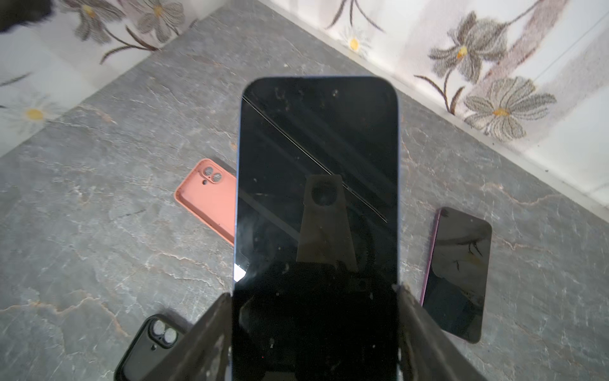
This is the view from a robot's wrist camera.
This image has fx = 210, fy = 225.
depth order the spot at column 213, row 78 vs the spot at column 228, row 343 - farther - The spot at column 213, row 78
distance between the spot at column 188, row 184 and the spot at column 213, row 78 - 203 mm
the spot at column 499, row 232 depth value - 302 mm
